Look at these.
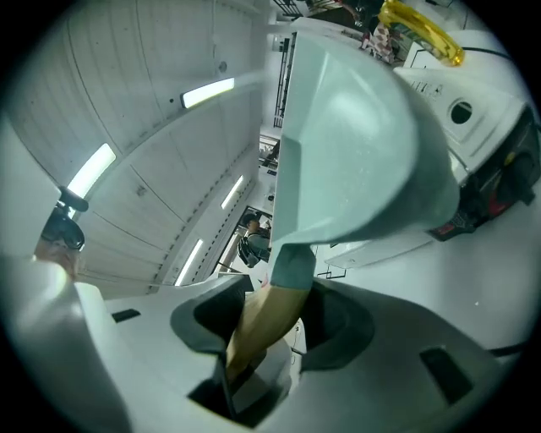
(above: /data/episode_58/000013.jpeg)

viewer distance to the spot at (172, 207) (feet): 6.5
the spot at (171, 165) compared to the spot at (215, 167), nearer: spot at (171, 165)
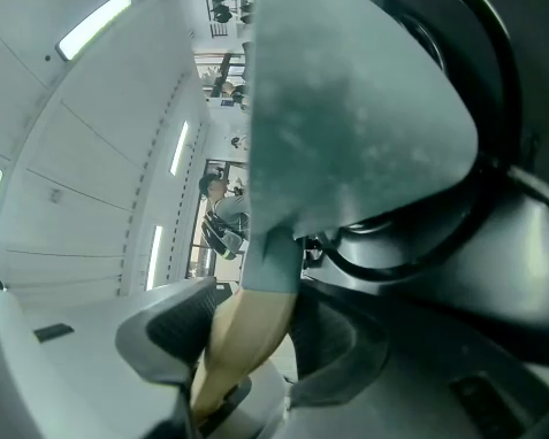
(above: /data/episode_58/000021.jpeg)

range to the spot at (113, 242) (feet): 6.1
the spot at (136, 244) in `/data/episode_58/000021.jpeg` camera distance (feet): 7.2
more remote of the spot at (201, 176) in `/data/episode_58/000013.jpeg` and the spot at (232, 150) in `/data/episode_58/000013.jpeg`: spot at (232, 150) in `/data/episode_58/000013.jpeg`
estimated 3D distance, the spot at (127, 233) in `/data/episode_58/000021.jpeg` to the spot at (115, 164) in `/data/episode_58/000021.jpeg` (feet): 3.6
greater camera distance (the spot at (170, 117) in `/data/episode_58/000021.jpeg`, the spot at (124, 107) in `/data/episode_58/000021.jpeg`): spot at (170, 117) in `/data/episode_58/000021.jpeg`
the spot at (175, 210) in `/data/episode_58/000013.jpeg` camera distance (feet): 6.9
